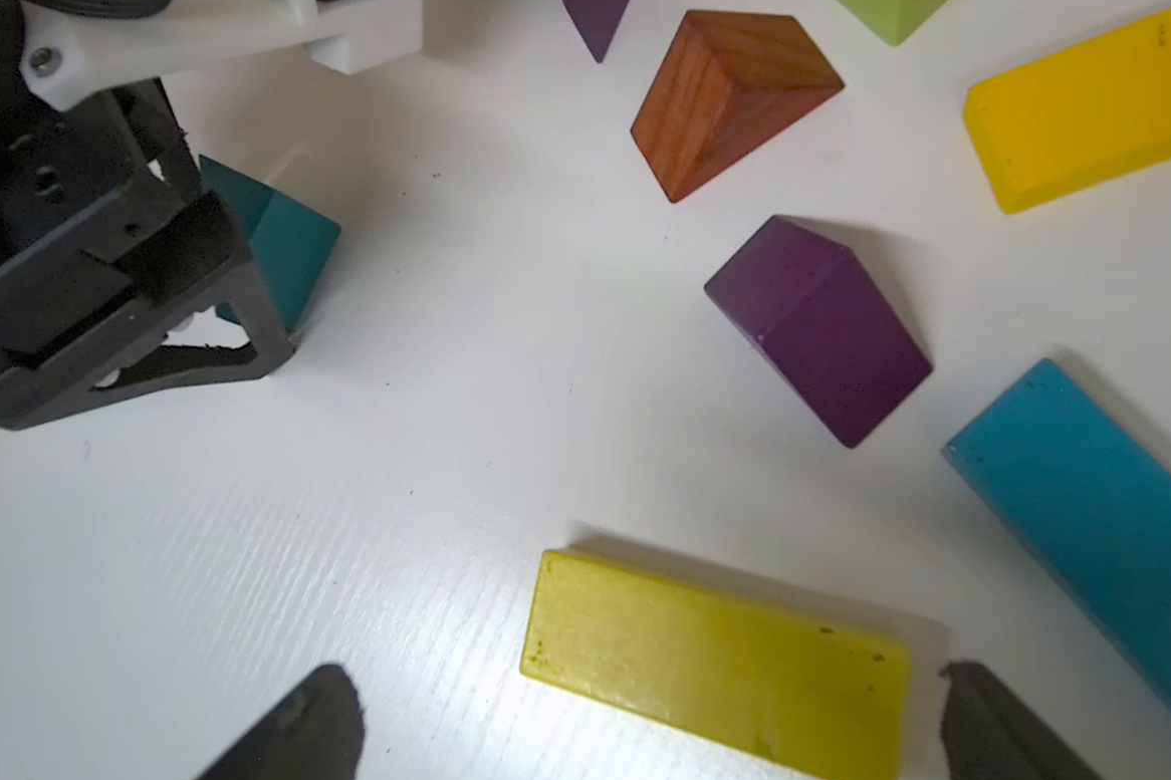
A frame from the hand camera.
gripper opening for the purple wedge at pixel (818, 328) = 30 mm
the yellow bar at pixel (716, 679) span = 88 mm
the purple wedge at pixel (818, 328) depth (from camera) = 157 mm
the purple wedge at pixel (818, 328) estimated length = 55 mm
